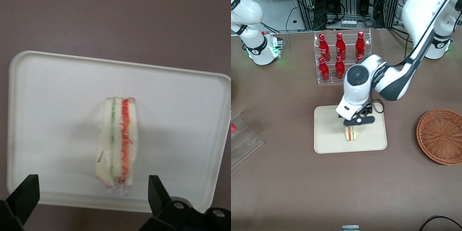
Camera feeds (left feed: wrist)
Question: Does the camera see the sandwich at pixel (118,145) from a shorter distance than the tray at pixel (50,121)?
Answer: yes

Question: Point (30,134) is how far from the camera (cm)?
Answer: 32.1 centimeters

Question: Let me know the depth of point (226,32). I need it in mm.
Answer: 316 millimeters

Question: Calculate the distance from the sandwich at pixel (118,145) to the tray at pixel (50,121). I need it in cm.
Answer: 13.3 centimeters

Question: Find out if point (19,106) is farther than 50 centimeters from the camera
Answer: no

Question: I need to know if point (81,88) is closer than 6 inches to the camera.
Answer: no

